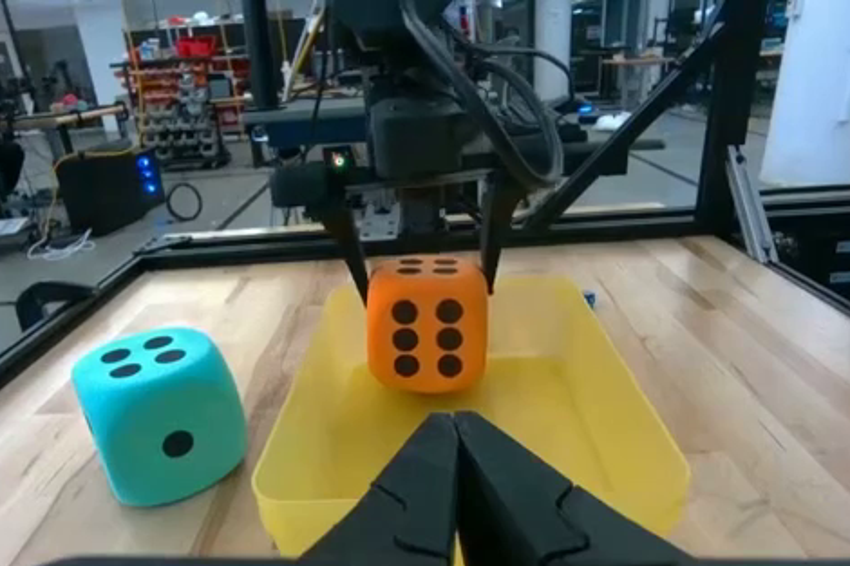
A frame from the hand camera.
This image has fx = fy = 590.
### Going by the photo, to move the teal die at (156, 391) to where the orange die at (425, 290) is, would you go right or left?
right

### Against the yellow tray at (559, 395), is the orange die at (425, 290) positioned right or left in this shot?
left

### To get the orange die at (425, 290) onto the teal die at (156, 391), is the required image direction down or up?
down

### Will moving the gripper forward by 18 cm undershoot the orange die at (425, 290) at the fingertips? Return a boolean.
True

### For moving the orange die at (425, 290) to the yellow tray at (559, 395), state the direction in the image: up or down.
down

